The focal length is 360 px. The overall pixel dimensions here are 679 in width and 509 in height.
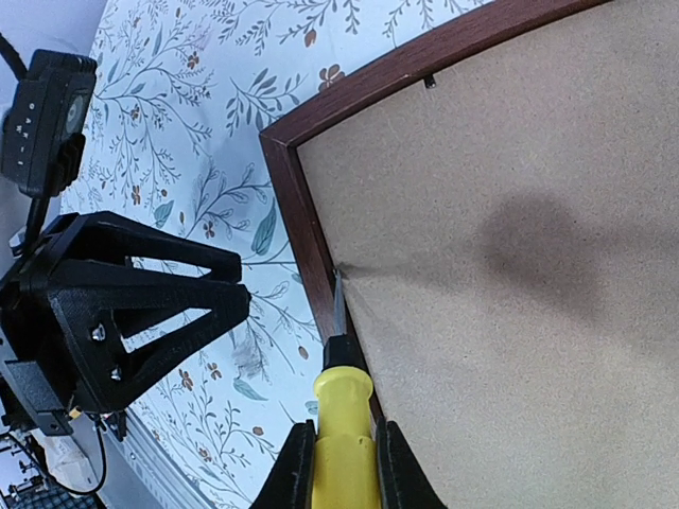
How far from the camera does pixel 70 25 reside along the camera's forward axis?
1.095 feet

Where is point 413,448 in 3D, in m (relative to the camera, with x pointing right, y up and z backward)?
(0.037, -0.100, -0.164)

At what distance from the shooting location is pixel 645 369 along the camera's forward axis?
103mm

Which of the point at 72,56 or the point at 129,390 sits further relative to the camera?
the point at 129,390

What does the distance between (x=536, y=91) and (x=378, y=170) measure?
76mm

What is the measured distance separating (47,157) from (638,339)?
0.228 meters

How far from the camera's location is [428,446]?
0.159 meters

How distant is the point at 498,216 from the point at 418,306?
0.052 m

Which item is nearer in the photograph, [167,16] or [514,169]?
[514,169]

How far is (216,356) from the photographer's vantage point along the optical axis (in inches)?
9.49

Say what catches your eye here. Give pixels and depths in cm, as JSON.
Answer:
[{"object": "yellow screwdriver", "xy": [342, 419], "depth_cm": 9.0}]

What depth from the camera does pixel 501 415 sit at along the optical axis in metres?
0.138

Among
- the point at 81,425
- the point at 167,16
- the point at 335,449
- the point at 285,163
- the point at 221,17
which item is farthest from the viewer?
the point at 81,425

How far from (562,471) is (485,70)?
0.586ft

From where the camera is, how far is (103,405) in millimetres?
118

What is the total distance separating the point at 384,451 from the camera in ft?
0.254

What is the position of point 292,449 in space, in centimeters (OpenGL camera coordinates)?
(-1.2, -4.7, -7.7)

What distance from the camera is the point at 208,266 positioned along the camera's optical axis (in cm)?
16.6
